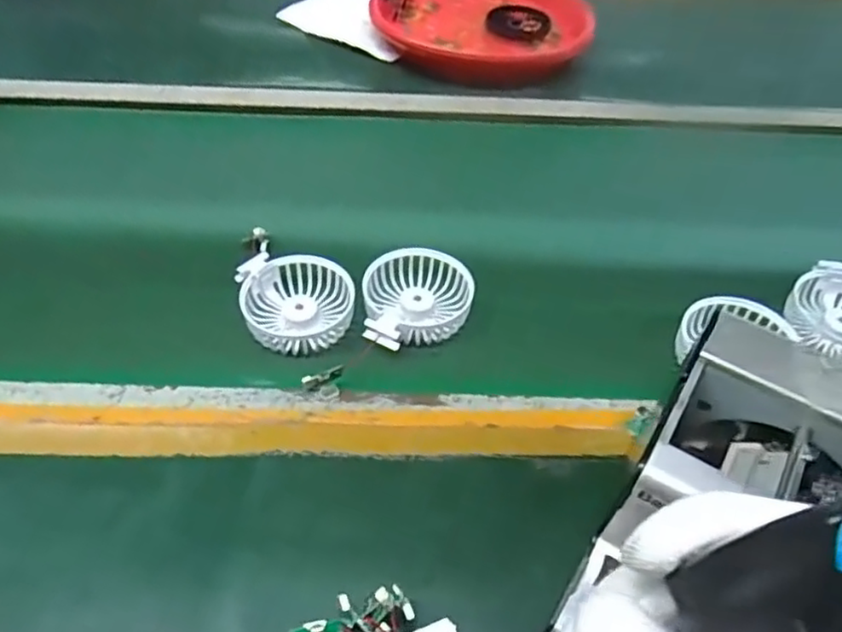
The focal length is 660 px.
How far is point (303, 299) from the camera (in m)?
0.52
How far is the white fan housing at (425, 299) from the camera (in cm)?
53.8
